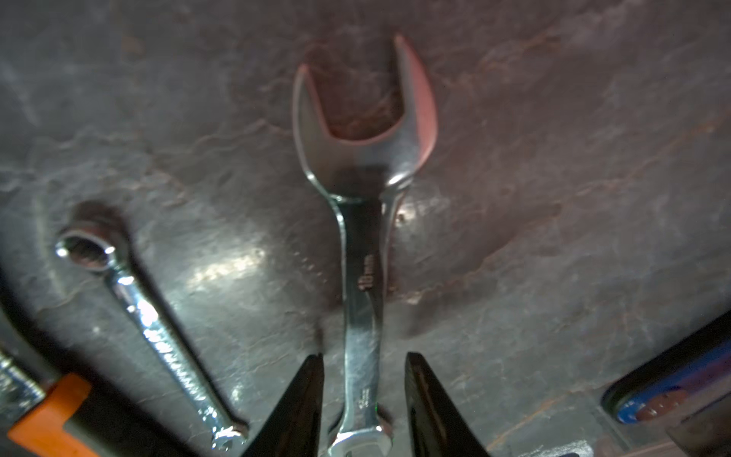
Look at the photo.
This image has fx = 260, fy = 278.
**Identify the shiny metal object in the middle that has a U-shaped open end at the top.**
It is a wrench.

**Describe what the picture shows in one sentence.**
Two shiny metal wrenches lie on a grey, marble-patterned surface, with an orange and black object at the lower left, a dark and blue object at the lower right, and two black gripper fingers at the bottom edge.

**Distance of the polished steel open-ended wrench at pixel [362, 277] from the lens? In meters, please.**
0.08

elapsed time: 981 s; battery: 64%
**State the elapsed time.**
981 s

